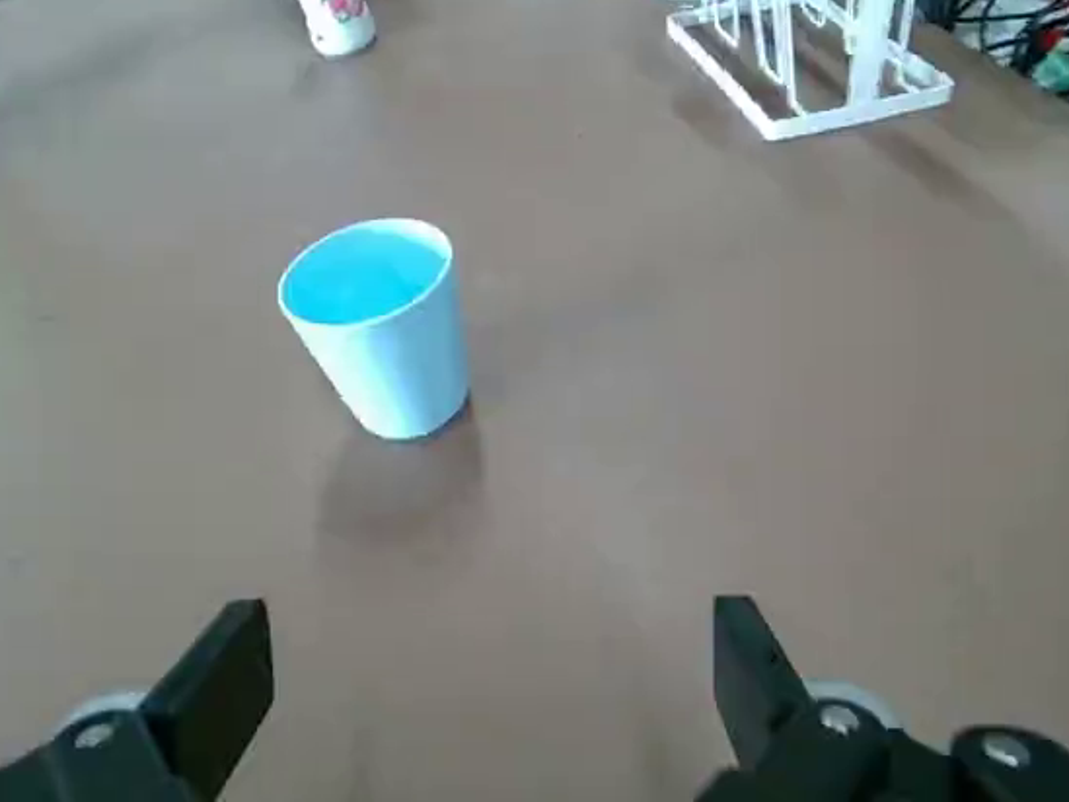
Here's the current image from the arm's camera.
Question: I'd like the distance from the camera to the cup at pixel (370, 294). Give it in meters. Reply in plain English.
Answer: From where the picture was taken, the cup at pixel (370, 294) is about 0.364 meters away.

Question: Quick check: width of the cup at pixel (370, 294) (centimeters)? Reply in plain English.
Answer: Edge to edge, the cup at pixel (370, 294) spans 6.8 centimeters.

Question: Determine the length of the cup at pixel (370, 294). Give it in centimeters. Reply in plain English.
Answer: End to end, the cup at pixel (370, 294) spans about 10.0 centimeters.

